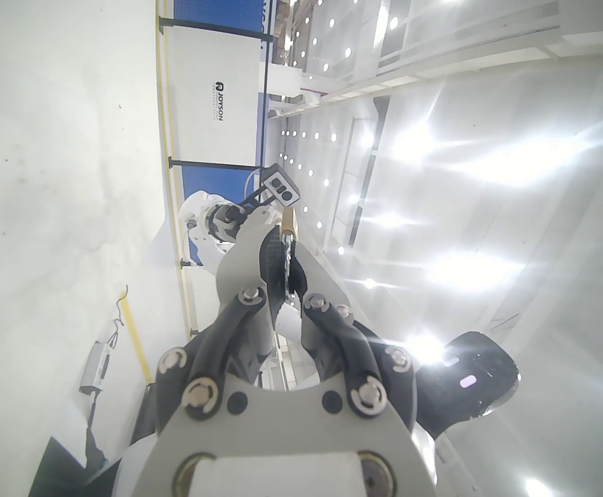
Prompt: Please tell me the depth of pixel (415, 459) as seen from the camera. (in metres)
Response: 0.05 m

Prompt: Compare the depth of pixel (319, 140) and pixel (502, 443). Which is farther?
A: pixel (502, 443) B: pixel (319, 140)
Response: B

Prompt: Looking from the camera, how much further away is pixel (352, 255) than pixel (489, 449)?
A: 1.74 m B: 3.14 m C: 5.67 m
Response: B

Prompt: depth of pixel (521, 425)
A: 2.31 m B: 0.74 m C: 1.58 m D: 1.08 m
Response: A

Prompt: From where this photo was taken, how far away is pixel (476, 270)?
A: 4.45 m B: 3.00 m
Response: B

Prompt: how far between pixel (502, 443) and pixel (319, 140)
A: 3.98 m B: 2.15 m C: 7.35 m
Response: C

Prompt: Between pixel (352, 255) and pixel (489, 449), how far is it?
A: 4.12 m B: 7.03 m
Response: A

